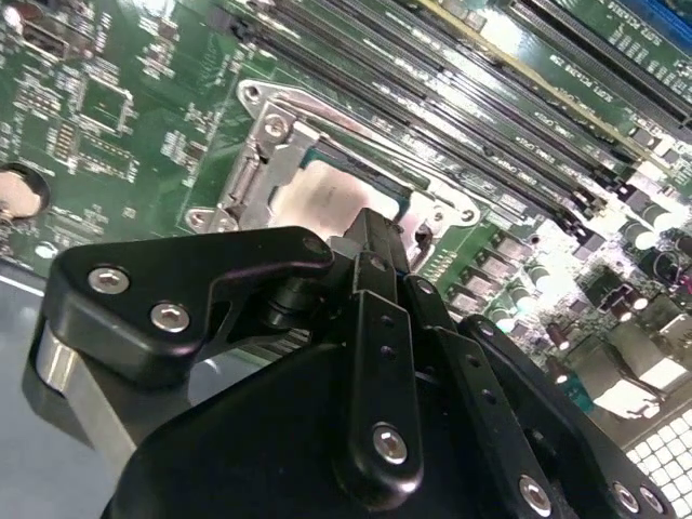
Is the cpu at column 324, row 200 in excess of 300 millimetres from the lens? no
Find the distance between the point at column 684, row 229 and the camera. 178 millimetres
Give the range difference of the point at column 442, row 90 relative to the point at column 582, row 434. 60 millimetres
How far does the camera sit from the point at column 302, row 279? 106 millimetres
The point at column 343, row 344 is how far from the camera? 88 millimetres
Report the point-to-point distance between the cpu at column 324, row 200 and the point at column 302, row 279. 65 millimetres
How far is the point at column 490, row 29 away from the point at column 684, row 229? 120 millimetres
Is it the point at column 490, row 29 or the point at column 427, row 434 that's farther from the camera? the point at column 490, row 29
